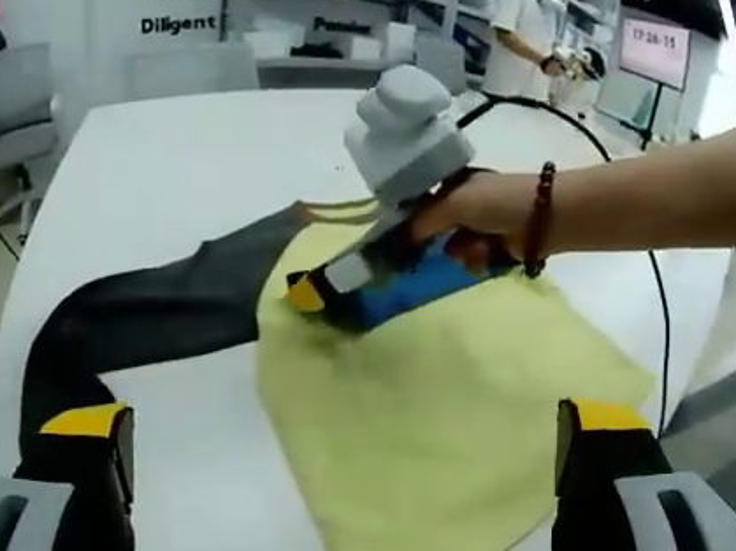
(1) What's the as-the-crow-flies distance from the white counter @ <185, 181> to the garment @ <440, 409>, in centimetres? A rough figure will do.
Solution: around 46 centimetres
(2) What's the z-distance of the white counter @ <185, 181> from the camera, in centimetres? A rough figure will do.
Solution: around 49 centimetres
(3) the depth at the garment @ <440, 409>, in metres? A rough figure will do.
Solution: around 0.28 metres
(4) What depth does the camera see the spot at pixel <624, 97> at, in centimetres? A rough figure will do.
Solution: around 171 centimetres
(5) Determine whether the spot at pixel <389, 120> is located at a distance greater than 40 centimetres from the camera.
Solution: no
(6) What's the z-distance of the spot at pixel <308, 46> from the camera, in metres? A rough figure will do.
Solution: around 2.01 metres
